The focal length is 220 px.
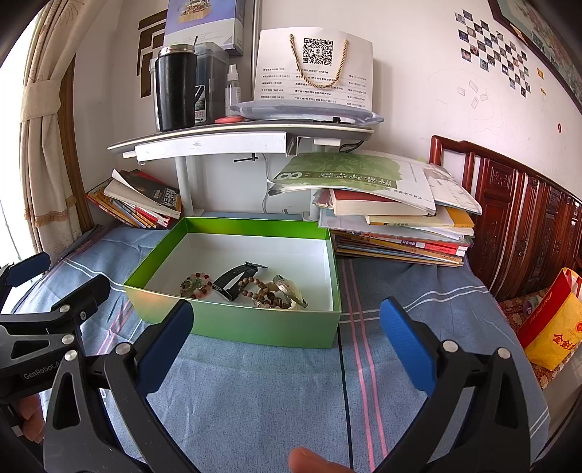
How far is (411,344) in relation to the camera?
7.4 centimetres

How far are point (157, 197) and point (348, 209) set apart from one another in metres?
0.47

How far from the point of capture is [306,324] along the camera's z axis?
0.743 ft

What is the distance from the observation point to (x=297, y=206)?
627mm

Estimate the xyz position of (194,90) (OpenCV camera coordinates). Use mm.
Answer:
(-163, -250, 297)

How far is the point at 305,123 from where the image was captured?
26.7 cm

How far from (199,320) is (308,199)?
45.3 centimetres

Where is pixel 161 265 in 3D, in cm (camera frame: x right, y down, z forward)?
(-21.4, 4.8, 32.5)

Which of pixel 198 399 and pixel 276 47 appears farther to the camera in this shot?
pixel 276 47

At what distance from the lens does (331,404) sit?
187 mm

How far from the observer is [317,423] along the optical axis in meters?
0.17

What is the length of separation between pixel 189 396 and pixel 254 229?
0.966ft

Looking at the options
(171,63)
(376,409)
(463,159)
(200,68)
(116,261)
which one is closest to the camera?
(376,409)

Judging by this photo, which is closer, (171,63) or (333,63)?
(171,63)

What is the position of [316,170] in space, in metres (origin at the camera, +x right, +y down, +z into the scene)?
(0.043, -0.112, 0.366)

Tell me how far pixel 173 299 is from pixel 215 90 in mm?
388

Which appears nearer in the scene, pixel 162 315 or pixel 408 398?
pixel 408 398

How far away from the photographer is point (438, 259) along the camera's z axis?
37.4 centimetres

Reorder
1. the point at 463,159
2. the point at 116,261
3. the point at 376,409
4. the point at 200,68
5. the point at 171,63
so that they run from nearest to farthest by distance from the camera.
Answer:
the point at 376,409
the point at 171,63
the point at 200,68
the point at 116,261
the point at 463,159

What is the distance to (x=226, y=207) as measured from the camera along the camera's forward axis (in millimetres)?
640

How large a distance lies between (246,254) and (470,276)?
0.46 m

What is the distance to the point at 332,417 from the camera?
0.17m

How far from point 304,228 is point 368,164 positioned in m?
0.17
